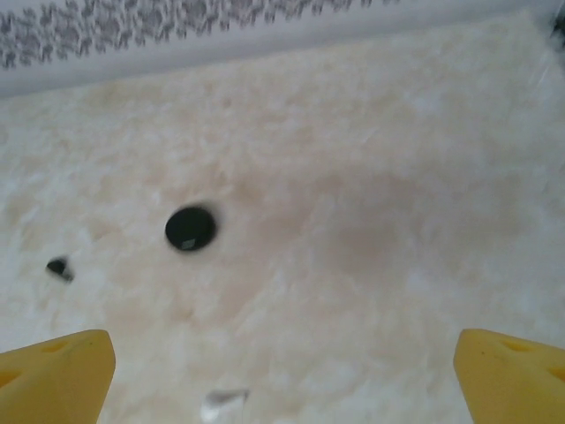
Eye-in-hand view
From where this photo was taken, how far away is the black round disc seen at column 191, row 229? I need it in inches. 12.8
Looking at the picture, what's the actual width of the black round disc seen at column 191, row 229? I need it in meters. 0.047
